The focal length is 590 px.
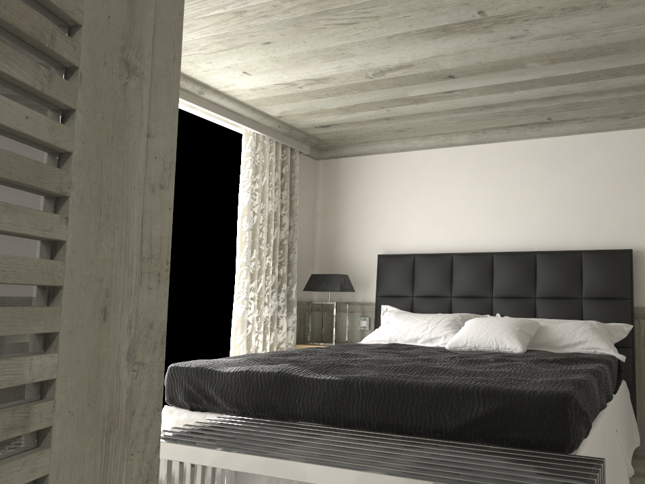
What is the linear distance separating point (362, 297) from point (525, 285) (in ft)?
5.69

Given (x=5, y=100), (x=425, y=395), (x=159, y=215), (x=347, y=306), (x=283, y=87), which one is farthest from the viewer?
(x=347, y=306)

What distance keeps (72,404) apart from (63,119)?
424mm

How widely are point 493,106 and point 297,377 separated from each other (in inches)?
117

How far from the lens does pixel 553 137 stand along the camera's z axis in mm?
5195

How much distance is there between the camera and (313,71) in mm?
4284

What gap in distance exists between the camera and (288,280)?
19.2ft

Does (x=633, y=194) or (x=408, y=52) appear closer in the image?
(x=408, y=52)

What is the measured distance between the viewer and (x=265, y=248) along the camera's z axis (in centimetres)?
554

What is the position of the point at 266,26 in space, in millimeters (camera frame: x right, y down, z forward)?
(-331, -1303, 3645)

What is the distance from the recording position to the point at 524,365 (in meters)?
3.25

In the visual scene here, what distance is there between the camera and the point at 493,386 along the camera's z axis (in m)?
2.48

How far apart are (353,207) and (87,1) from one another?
5334 mm

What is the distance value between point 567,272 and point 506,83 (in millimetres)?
1745

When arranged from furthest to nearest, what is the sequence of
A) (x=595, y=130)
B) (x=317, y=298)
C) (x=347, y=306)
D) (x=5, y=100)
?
(x=317, y=298)
(x=347, y=306)
(x=595, y=130)
(x=5, y=100)

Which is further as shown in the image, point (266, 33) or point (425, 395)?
point (266, 33)

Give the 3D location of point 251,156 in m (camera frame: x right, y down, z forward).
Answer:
(-0.62, -0.77, 5.42)

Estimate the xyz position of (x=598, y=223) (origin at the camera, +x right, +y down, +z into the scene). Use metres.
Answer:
(2.42, -0.16, 4.91)

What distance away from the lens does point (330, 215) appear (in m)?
6.40

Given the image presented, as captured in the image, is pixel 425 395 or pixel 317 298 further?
pixel 317 298

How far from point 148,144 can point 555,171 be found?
15.4ft

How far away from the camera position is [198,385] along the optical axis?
129 inches

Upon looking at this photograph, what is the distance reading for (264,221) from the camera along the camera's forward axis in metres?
5.55
